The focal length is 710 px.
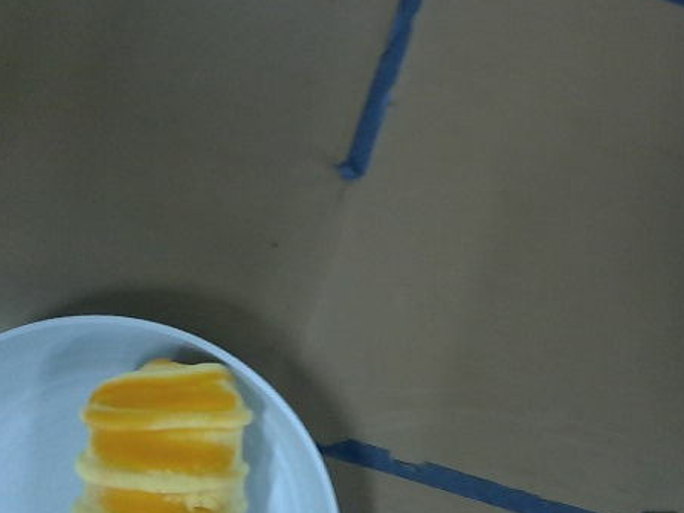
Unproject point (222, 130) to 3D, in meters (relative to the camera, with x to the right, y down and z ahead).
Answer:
(-0.051, -0.054, 0.307)

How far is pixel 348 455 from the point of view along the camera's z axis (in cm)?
30.4

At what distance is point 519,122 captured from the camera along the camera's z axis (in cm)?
30.7

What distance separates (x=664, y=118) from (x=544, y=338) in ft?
0.360

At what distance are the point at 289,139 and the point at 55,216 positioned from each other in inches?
4.11

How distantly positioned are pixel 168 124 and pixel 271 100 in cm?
4.5

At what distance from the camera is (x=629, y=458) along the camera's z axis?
0.305 meters

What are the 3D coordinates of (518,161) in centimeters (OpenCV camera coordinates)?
(7.7, -4.1, 30.7)

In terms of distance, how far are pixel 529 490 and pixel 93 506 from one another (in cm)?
17.9

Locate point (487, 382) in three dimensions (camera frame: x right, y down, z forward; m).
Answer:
(0.063, 0.055, 0.305)

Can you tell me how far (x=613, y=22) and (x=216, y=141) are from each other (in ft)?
0.589

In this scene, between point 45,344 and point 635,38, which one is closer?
point 45,344

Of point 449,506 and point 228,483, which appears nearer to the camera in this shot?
point 228,483

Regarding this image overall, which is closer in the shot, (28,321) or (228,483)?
(228,483)

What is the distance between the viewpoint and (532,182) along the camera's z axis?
1.006ft

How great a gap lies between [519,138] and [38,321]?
21.2 cm

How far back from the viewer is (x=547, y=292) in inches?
12.04

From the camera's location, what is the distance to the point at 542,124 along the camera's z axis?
30.7 cm

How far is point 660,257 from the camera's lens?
307 millimetres

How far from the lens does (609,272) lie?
0.306 meters

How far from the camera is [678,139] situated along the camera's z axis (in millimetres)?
307
